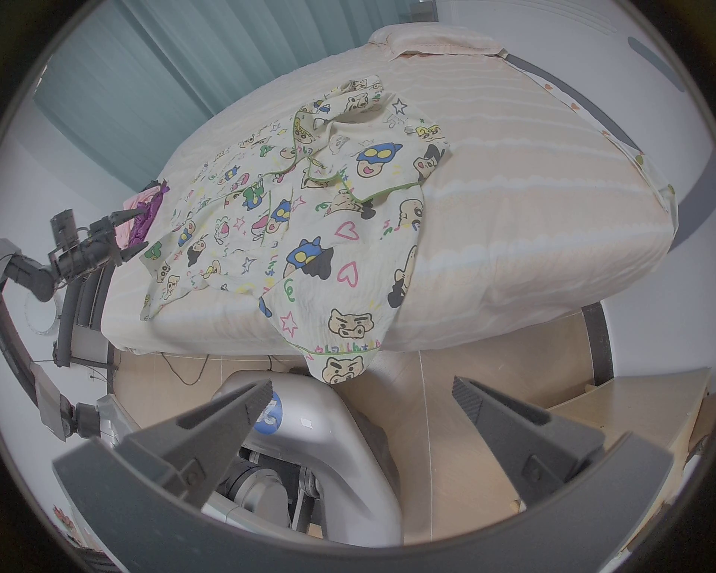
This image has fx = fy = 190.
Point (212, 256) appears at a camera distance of 0.253 m.
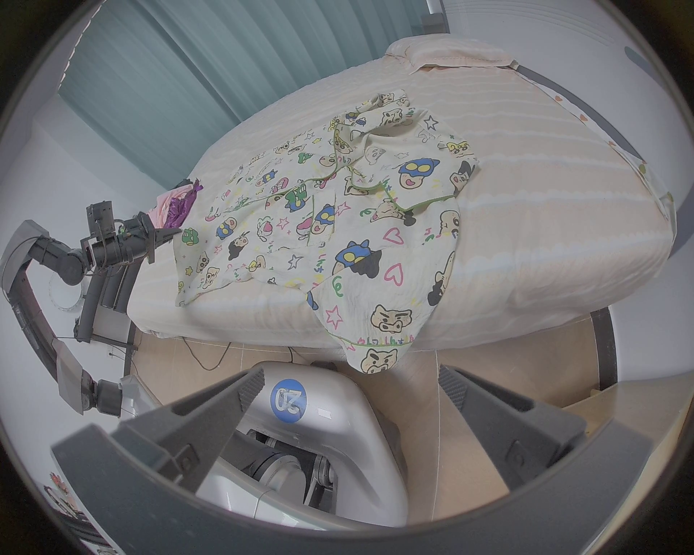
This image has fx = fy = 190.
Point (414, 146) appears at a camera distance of 0.251 m.
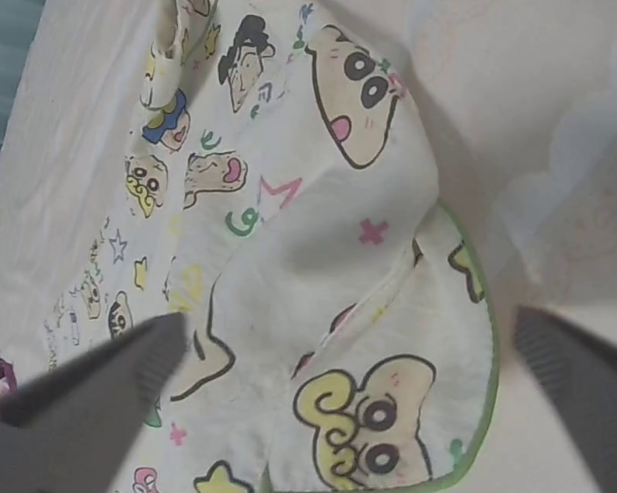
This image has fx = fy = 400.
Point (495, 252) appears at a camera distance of 0.111 m.
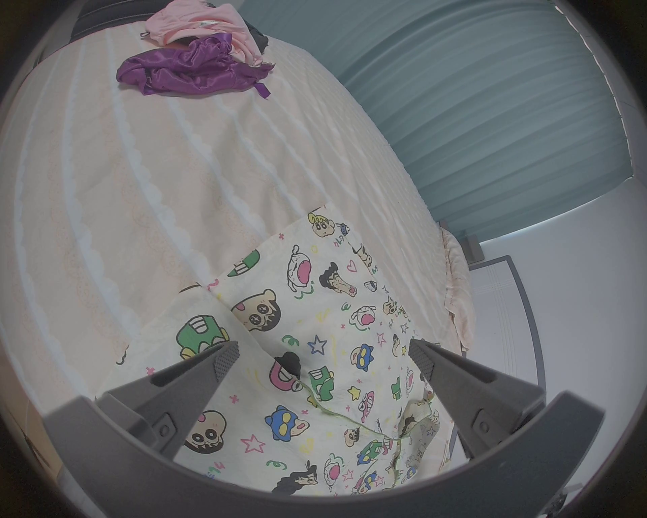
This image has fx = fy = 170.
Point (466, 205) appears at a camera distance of 1.184 m.
